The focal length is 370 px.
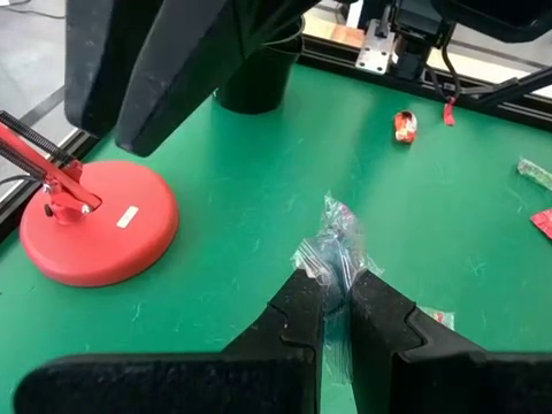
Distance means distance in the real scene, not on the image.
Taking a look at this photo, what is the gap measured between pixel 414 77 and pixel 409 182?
22.1cm

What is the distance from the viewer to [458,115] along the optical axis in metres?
0.581

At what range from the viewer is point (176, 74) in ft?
0.238

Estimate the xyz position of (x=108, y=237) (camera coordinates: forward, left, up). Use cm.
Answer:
(36.8, 16.1, -3.0)

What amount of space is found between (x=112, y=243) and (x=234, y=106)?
265mm

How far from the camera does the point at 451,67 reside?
23.47 inches

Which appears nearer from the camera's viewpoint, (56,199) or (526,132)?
(56,199)

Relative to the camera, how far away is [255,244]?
406 millimetres

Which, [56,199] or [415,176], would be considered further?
[415,176]

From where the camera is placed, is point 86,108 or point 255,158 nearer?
point 86,108

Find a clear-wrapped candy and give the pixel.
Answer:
(331,248)

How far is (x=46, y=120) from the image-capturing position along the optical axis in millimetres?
1718

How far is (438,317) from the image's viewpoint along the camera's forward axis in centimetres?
36.2

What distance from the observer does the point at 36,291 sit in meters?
0.358

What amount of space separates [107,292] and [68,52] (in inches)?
13.10

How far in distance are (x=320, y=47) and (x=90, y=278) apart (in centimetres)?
52.5

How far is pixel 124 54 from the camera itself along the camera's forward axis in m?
0.079

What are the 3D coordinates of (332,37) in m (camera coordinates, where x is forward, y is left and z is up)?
(0.702, -0.109, 0.322)
